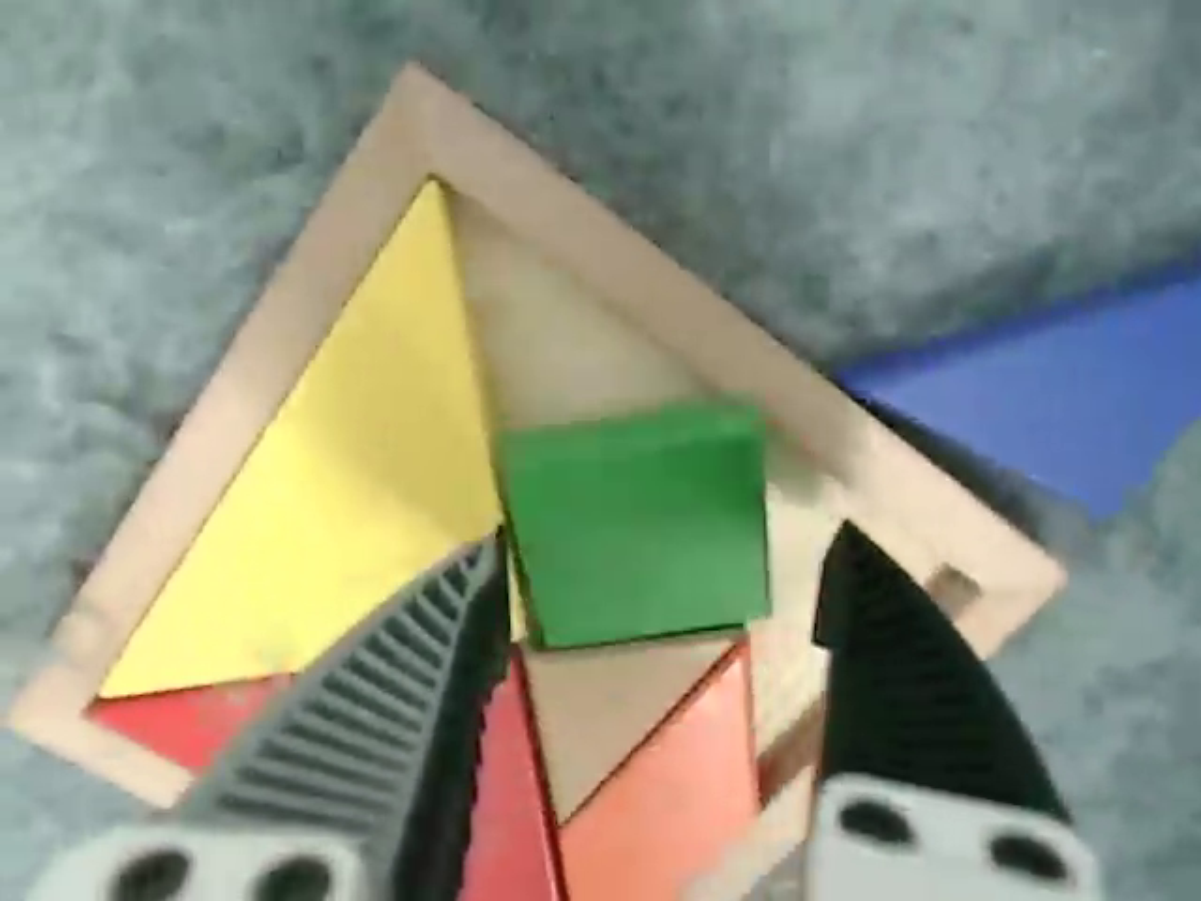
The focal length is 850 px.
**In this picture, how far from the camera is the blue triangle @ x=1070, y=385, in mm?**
Approximately 108 mm

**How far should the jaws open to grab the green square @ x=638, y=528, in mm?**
Approximately 35 mm

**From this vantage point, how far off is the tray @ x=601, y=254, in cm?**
Approximately 10.3 cm

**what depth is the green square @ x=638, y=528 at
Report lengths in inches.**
Approximately 4.6 in

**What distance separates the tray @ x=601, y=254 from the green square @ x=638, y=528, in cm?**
Approximately 3.8 cm

